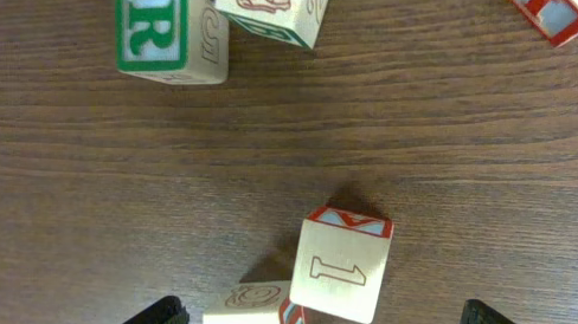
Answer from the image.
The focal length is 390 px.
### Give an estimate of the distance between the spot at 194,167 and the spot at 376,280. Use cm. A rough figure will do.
10 cm

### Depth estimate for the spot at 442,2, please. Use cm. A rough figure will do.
14 cm

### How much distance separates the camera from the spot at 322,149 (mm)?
158 mm

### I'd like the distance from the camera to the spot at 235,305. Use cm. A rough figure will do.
15 cm

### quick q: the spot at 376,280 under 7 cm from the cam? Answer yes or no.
No

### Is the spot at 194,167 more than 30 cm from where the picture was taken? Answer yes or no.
No

